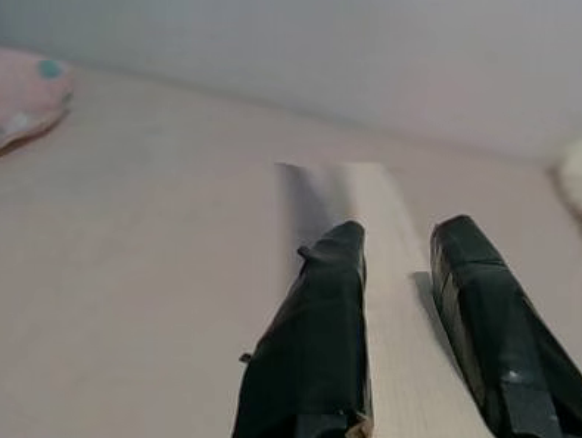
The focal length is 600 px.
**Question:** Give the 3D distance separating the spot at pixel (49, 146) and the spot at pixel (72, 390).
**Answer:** 50.6 cm

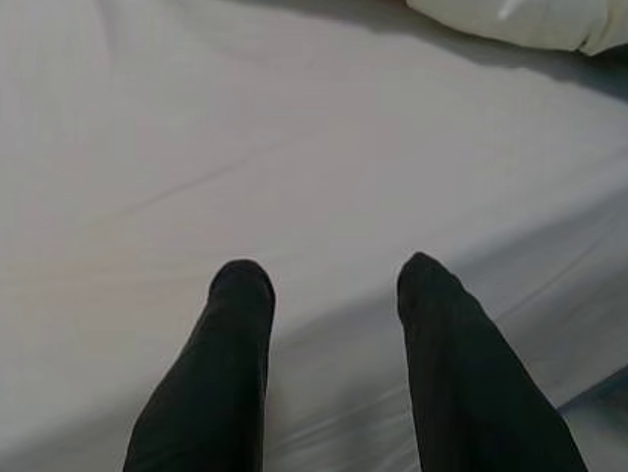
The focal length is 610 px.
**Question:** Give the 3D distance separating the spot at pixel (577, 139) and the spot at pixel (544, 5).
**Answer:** 5.3 cm

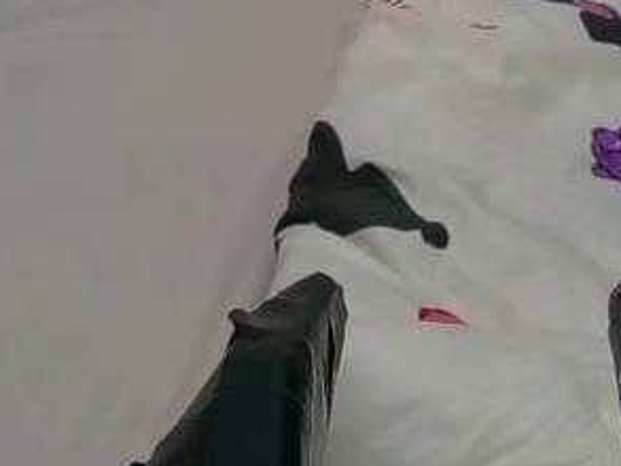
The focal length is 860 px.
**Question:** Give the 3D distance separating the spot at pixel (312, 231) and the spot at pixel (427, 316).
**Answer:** 9.9 cm

